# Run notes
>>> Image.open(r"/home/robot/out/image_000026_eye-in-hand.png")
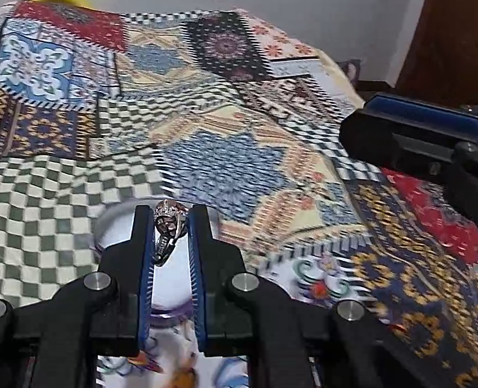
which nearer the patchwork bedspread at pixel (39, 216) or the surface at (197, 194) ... the patchwork bedspread at pixel (39, 216)
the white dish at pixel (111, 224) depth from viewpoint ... 259 millimeters
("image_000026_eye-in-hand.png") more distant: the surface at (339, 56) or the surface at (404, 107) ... the surface at (339, 56)
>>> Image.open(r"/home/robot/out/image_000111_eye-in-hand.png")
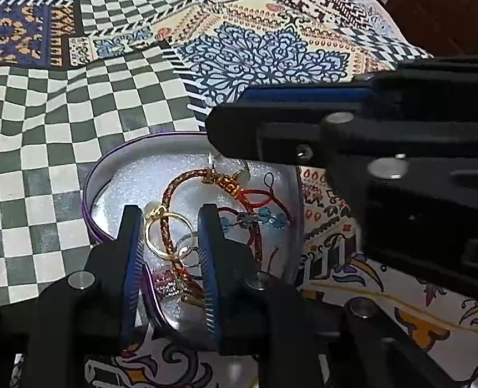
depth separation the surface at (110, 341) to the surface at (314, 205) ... 120 millimeters
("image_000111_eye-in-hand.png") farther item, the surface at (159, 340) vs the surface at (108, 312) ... the surface at (159, 340)
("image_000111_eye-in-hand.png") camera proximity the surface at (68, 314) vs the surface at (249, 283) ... the surface at (68, 314)
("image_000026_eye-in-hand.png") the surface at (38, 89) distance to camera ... 406 millimeters
